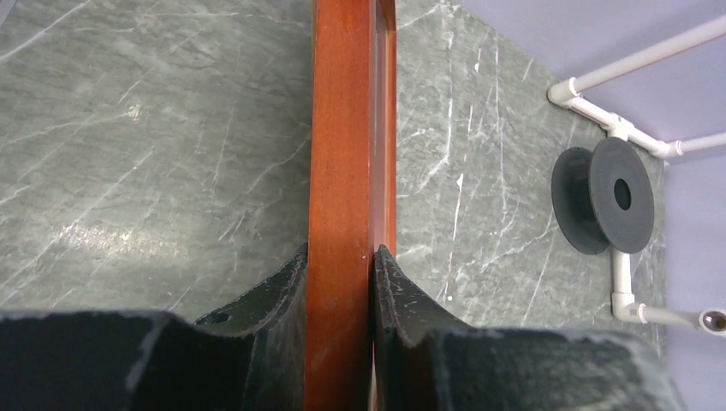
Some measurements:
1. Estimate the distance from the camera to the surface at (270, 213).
38.6cm
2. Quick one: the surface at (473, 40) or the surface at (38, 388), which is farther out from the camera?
the surface at (473, 40)
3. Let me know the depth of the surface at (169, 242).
33.7cm
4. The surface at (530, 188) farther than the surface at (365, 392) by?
48.6cm
